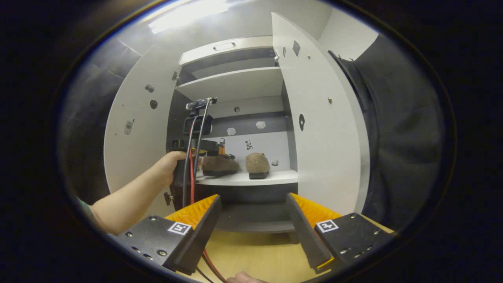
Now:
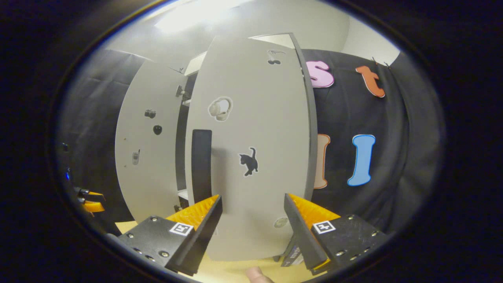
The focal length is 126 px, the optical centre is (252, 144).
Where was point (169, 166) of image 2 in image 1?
[160, 144]
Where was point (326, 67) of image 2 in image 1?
hidden
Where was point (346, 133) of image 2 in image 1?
hidden
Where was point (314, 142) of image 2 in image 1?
moved
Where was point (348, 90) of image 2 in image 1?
hidden
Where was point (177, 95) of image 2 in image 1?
[172, 79]
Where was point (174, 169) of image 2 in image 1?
[164, 148]
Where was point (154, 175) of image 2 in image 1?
[145, 151]
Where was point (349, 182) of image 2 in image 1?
hidden
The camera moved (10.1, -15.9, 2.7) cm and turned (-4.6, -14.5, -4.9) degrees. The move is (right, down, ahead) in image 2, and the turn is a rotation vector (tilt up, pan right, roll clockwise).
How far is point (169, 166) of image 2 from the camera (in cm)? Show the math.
Match in image 1: (160, 144)
Lens distortion: too large to triangulate
Depth ≈ 42.0 cm
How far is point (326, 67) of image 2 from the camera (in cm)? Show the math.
Match in image 1: hidden, so can't triangulate
Depth ≈ 50.5 cm
